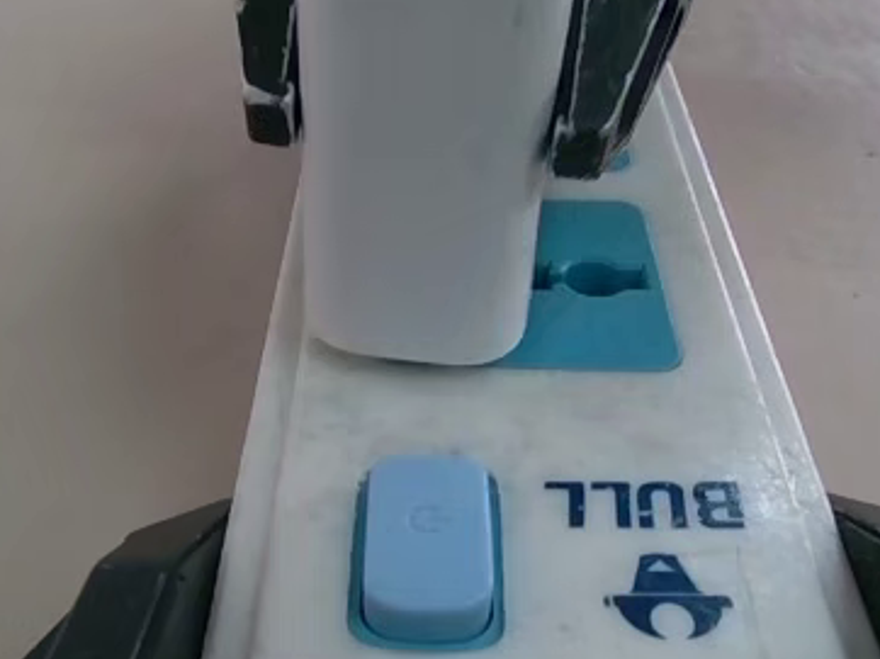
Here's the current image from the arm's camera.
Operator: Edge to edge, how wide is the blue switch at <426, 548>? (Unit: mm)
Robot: 13 mm
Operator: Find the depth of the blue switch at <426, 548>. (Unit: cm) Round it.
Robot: 8 cm
